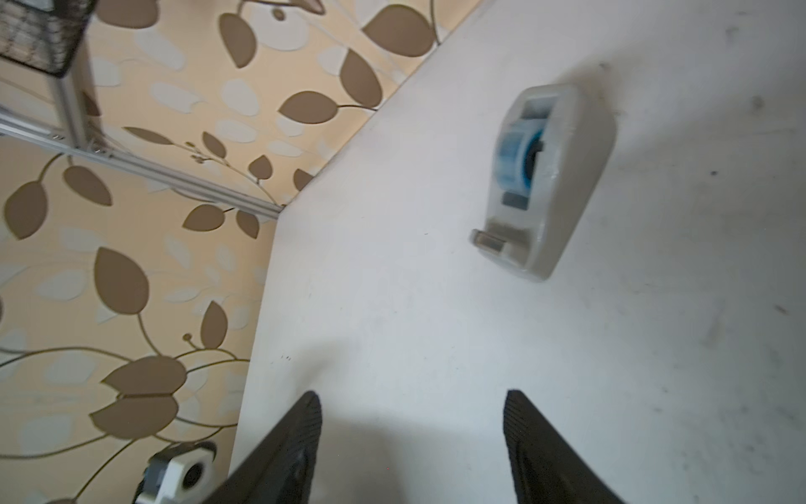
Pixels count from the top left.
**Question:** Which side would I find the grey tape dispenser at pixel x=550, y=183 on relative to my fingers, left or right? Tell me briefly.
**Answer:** Should be right.

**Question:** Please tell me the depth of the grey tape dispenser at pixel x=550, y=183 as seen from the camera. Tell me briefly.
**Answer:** About 171 mm.

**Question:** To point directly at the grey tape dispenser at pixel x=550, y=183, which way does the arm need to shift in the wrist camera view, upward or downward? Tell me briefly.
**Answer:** That's a move up.

